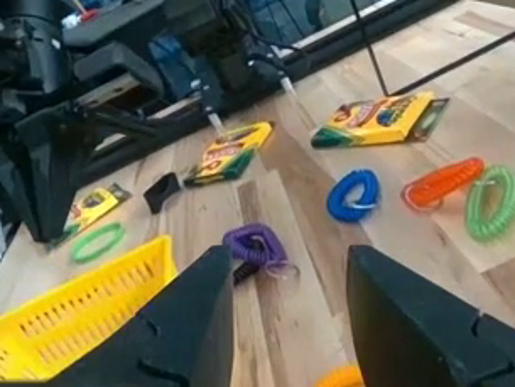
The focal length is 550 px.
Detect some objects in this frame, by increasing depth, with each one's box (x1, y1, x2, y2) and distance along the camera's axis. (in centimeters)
1. black plastic part: [74, 42, 174, 101]; 33.0 cm
2. orange coil wristband: [402, 157, 485, 210]; 38.2 cm
3. purple coil wristband: [223, 223, 287, 265]; 41.9 cm
4. yellow crayon box: [311, 93, 447, 149]; 48.1 cm
5. yellow crayon box: [184, 122, 274, 186]; 59.5 cm
6. black plastic part: [144, 172, 181, 215]; 61.5 cm

